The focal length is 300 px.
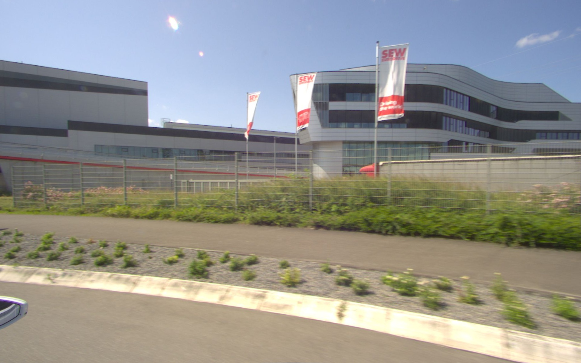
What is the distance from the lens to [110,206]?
466 inches

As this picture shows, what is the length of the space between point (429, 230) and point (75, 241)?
27.1 feet

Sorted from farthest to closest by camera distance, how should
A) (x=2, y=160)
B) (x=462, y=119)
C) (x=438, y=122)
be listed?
(x=462, y=119)
(x=438, y=122)
(x=2, y=160)

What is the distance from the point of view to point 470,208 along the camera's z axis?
23.2 feet

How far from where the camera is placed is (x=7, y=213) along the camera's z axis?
12.7m

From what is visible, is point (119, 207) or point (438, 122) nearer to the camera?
point (119, 207)

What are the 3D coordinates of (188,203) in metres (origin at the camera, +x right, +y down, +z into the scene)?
(-3.91, 0.59, 11.27)

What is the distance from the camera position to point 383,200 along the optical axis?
7.96 meters

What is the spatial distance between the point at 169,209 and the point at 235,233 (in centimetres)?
428

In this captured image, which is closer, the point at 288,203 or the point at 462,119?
the point at 288,203

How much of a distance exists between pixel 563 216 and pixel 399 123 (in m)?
44.6

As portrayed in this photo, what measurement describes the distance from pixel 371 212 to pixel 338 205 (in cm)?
124

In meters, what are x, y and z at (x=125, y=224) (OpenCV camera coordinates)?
(-5.12, 1.10, 9.21)

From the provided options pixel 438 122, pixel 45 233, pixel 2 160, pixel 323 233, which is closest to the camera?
pixel 323 233

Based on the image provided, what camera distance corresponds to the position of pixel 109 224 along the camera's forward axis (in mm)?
9144

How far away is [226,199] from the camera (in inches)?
391

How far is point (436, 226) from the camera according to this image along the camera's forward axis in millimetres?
6731

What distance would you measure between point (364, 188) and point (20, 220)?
11793mm

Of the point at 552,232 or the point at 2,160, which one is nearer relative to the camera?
the point at 552,232

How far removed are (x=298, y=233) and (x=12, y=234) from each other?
7.66 m

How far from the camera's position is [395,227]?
23.1ft

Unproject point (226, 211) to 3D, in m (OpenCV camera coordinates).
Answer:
(-2.08, 0.77, 9.54)

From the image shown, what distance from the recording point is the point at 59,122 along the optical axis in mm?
74003
